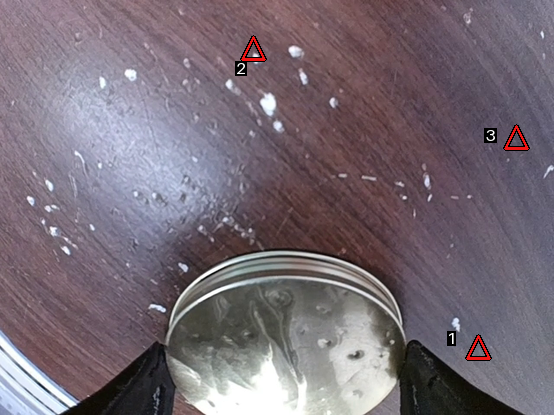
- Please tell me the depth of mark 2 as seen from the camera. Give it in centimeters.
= 6.8
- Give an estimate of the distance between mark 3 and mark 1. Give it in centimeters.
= 9.1
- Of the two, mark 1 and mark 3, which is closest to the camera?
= mark 3
